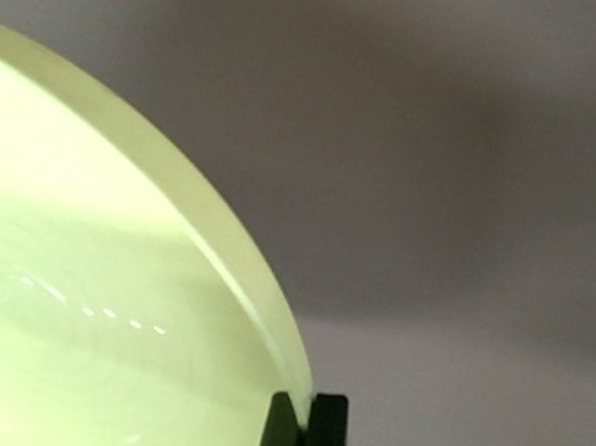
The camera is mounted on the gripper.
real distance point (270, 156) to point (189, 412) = 163 mm
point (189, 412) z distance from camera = 190 mm
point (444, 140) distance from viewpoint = 296 mm
